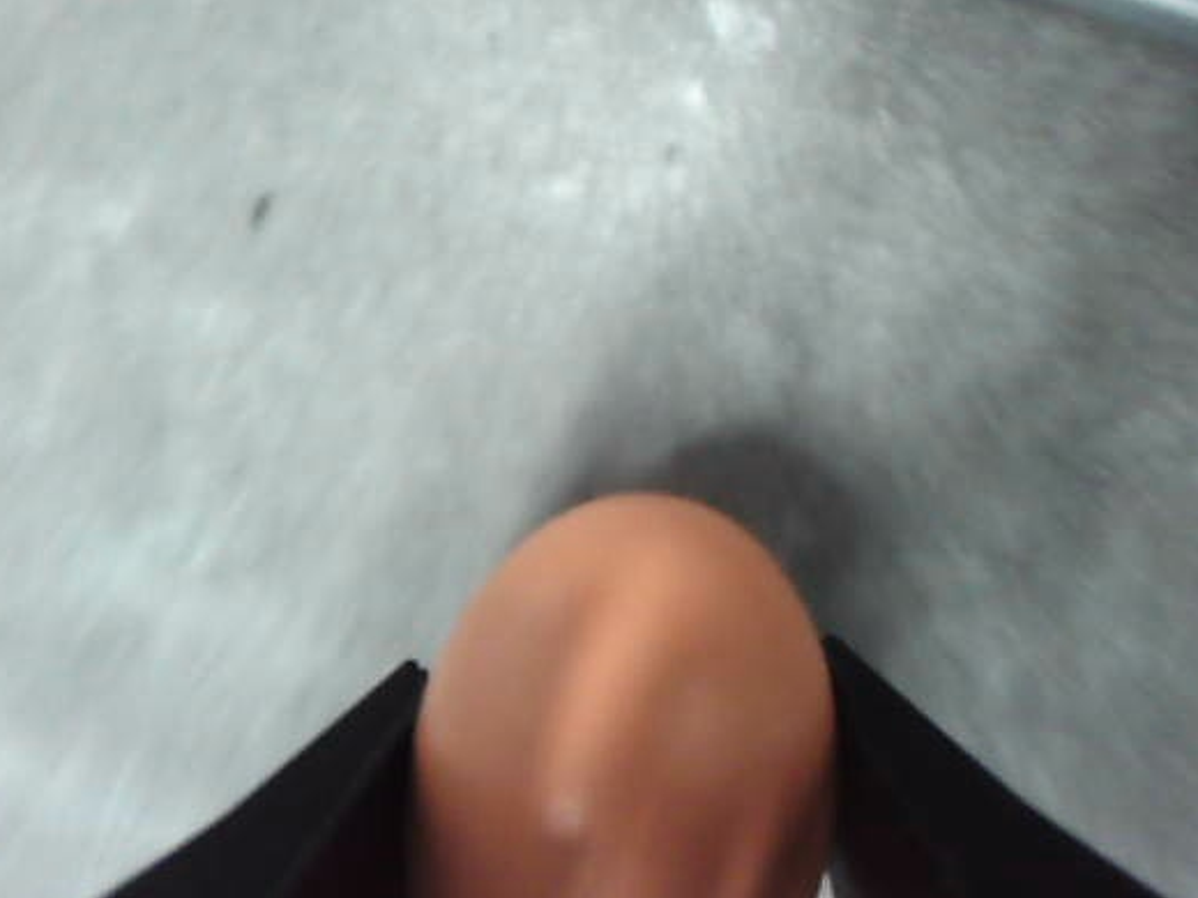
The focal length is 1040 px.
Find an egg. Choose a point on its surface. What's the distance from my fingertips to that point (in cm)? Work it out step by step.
Where the fingertips would meet: pixel (623, 683), depth ≈ 12.3 cm
Egg: pixel (625, 735), depth ≈ 8.4 cm
Forward = object depth − fingertip depth = 8.4 − 12.3 = -3.9 cm
Right of the fingertips ≈ 0.0 cm
Down from the fingertips ≈ -0.5 cm
Straight-line distance = √(forward² + right² + down²) = √((-3.9)² + 0.0² + (-0.5)²) = 3.9 cm
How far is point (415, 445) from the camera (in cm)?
13.9
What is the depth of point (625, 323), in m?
0.135
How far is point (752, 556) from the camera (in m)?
0.100
